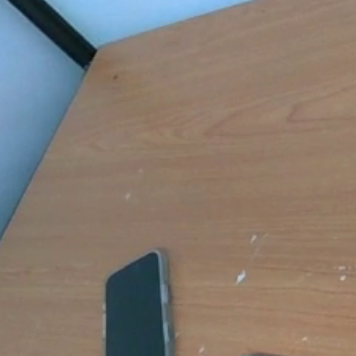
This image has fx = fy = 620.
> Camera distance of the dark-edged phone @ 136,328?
Approximately 22.5 in.
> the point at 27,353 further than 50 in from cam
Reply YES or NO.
NO
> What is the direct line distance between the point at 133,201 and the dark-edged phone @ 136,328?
Approximately 6.8 in.
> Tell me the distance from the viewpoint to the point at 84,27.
Estimated at 39.5 in.
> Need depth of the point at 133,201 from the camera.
It's about 27.7 in away.
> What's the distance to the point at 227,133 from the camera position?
The camera is 26.2 in from the point at 227,133.
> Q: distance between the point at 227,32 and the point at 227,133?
I'd say 6.9 in.
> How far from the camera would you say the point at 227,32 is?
I'd say 30.6 in.
